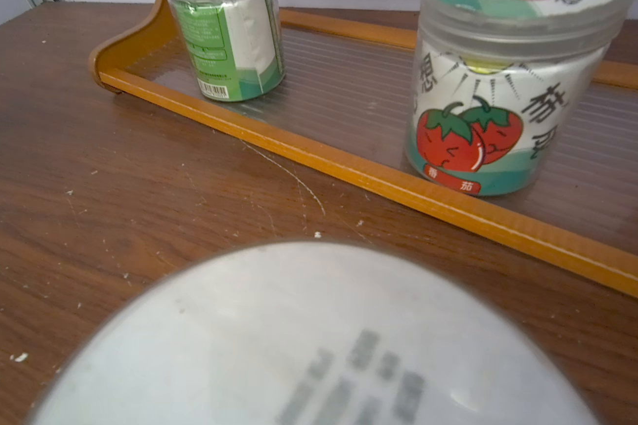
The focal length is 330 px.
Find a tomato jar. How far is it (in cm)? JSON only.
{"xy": [523, 18], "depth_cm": 13.1}
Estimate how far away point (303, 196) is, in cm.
23.2
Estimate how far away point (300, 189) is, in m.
0.236
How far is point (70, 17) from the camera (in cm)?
54.3
